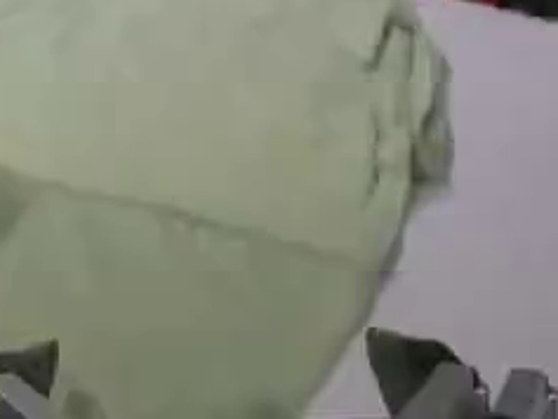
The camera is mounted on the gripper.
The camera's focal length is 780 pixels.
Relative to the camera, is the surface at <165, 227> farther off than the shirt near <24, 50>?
Nope.
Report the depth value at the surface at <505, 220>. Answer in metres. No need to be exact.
The depth is 0.38 metres.
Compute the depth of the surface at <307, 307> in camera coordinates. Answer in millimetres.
It's about 292 millimetres away.
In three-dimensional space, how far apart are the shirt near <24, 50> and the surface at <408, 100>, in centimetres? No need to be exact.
22 centimetres
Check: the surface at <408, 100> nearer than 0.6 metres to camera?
Yep.
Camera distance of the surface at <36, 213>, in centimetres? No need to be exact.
Depth: 29 centimetres.
